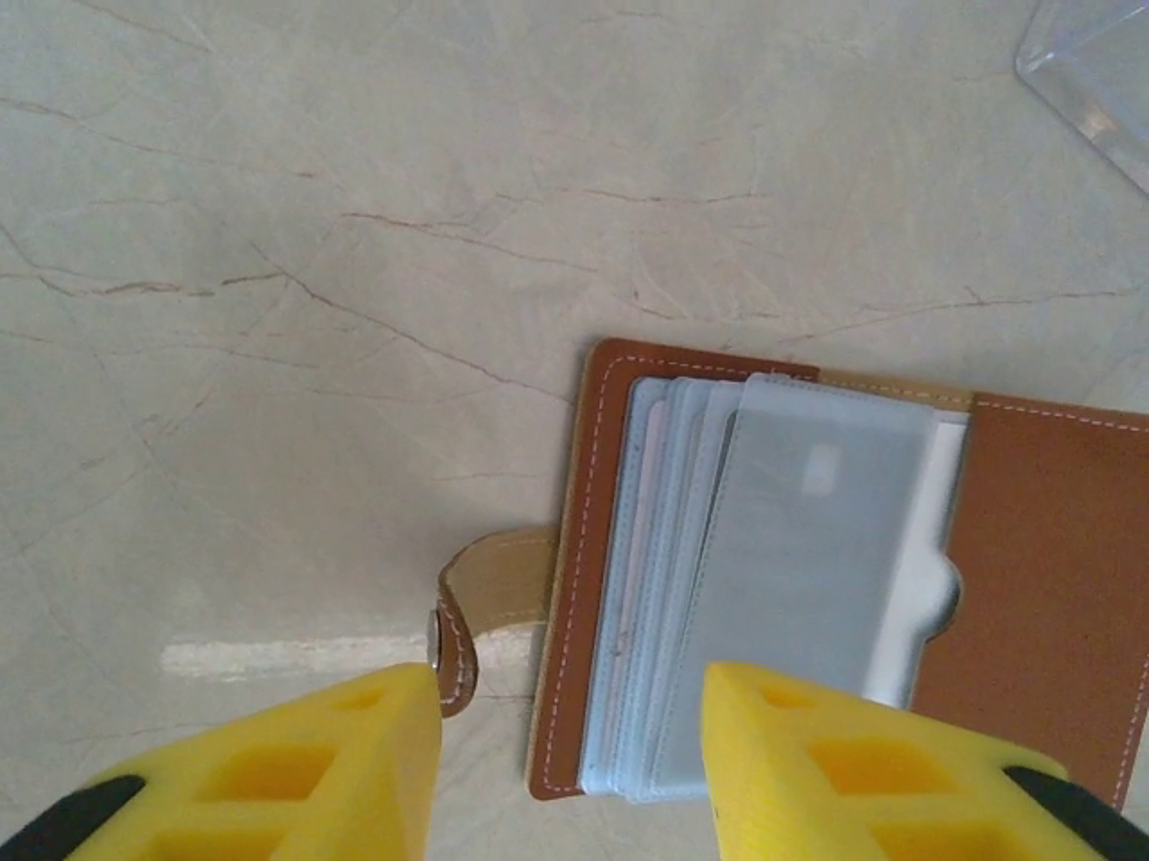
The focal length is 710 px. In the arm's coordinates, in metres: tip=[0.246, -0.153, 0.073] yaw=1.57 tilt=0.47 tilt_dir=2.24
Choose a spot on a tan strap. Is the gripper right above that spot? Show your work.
Tan strap: at (496, 582)
Going straight down, the gripper lands at: (466, 562)
Offset right in the image ≈ 0.006 m
Offset up in the image ≈ -0.005 m
Image right, in the arm's axes = (cos(yaw), sin(yaw)) = (cos(1.57), sin(1.57)) = (0.001, 1.000)
Image up, in the arm's axes = (-sin(yaw), cos(yaw)) = (-1.000, 0.001)
Move = offset right × image right + offset up × image up = 0.006 × (0.001, 1.000) + (-0.005) × (-1.000, 0.001) = (0.005, 0.006) m
Goal = tip + move = (0.246, -0.153) + (0.005, 0.006) = (0.251, -0.147) m
Distance to move = √(0.005² + 0.006²) = 0.008 m
Lined up (within 0.02 m)? 0.008 < 0.02, so yes
